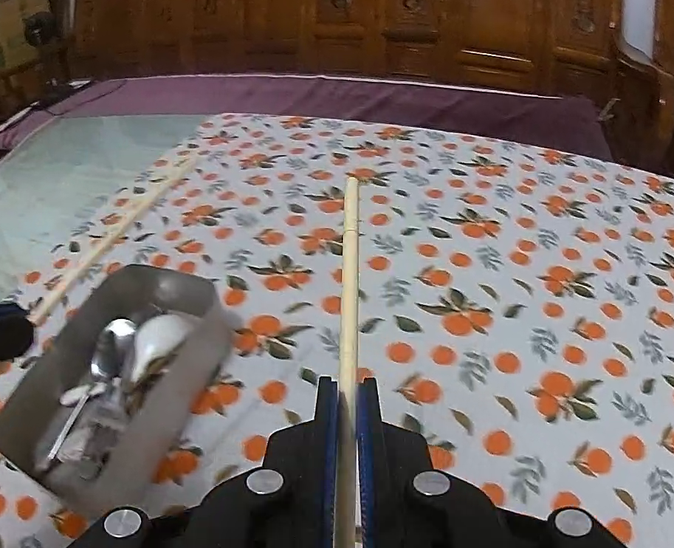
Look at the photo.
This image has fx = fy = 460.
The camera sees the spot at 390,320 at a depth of 39 centimetres.
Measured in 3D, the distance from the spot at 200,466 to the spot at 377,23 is 127 centimetres.
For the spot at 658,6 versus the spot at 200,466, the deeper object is the spot at 658,6.
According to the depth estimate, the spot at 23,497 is 26 centimetres from the camera.
